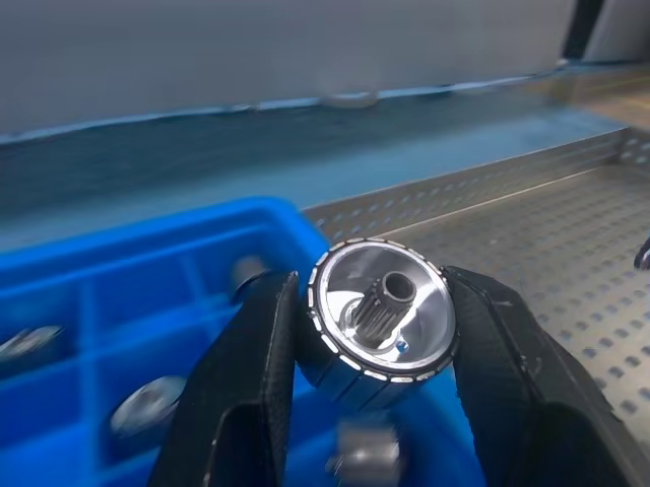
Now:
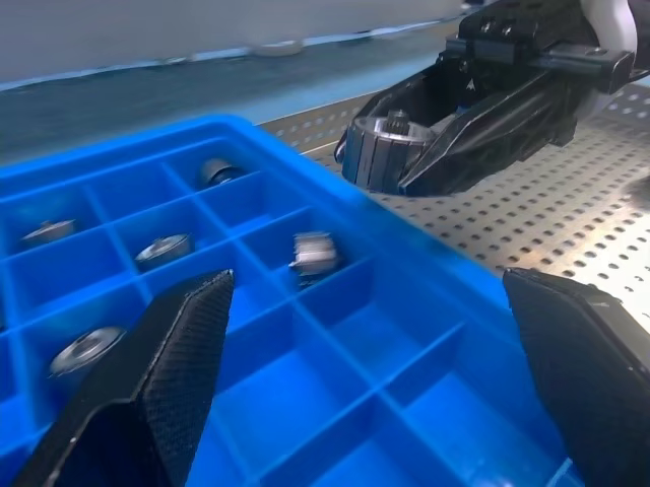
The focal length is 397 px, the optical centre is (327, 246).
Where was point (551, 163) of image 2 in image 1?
out of view
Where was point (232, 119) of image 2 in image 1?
[277, 206]
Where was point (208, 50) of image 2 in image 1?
[276, 99]
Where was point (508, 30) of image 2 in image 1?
out of view
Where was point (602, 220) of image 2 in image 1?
out of view
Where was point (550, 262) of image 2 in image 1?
out of view
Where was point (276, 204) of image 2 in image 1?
hidden
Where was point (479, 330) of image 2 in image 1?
out of view
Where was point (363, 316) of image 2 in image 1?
out of view
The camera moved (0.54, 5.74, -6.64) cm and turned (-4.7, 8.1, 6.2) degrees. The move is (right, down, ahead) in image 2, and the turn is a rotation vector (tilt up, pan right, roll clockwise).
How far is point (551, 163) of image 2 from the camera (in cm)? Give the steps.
In image 1: out of view, so can't triangulate
Depth by eye ≈ 36.5 cm
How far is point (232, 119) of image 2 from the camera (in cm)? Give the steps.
In image 1: (277, 206)
Lens distortion: small
Without the rotation = (277, 206) rotated by (4.7, -8.1, -6.2) degrees = (212, 180)
Parallax in y = 180 - 119 = 61 px
Pixels from centre = 180 - 246 = -66 px
Depth = (focal length * move down - pixels from centre * move ahead) / parallax = (397 * 5.74 - (-66) * (-6.64)) / 61 = (2278.78 - 438.24) / 61 = 1840.54 / 61 = 30.2 cm
